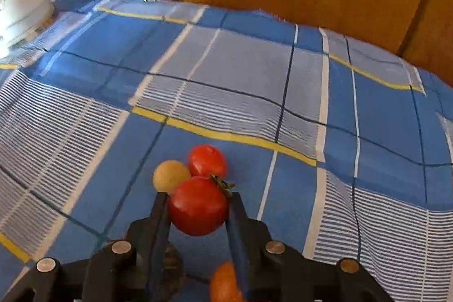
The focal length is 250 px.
If the robot turns its camera a little to the right, does the white electric kettle located at (3,1) move toward the middle of the view? no
Suppose a caption reads 'the orange located at (226,298) appears on the right side of the white electric kettle located at (3,1)'. Is the caption correct? yes
If the red tomato located at (197,205) and the white electric kettle located at (3,1) swapped places, would the red tomato located at (197,205) look bigger to the camera afterward? no
